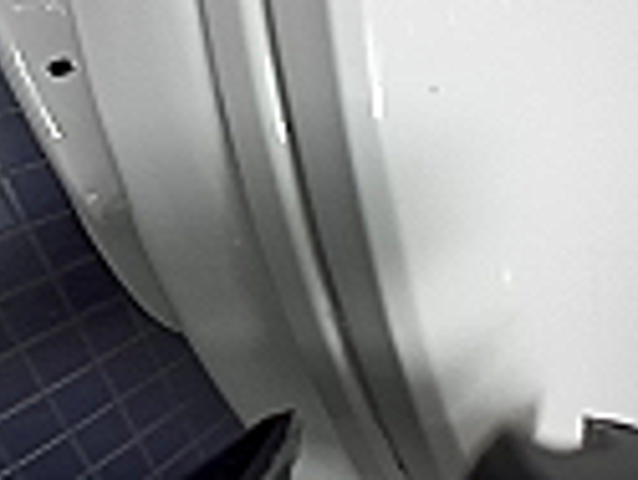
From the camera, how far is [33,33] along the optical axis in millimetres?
445

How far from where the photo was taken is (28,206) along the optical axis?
471mm

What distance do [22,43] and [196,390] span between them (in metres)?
0.409

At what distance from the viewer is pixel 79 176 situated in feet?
1.543

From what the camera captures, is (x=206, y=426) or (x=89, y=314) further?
(x=206, y=426)

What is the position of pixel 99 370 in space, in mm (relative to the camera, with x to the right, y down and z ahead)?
(-236, 141, 506)

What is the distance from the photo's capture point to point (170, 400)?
0.554 m

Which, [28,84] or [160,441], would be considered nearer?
[28,84]

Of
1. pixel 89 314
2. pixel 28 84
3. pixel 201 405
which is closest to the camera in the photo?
pixel 28 84

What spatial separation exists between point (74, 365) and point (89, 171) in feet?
0.664

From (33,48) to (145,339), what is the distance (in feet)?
1.027

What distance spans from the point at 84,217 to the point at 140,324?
0.134m

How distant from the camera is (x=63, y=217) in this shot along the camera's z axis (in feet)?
1.601

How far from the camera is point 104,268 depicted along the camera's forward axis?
0.510 metres

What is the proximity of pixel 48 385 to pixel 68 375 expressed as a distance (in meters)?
0.019

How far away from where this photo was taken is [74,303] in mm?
492

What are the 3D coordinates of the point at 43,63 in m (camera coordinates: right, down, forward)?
(-0.257, -0.165, 0.450)

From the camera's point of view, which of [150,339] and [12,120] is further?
[150,339]

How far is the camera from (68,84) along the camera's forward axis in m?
0.461

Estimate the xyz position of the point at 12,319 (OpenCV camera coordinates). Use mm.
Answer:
(-296, 77, 461)

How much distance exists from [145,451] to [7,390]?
16.0 centimetres

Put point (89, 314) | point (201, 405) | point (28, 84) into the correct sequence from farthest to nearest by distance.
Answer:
point (201, 405), point (89, 314), point (28, 84)

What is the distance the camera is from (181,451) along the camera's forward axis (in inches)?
21.99
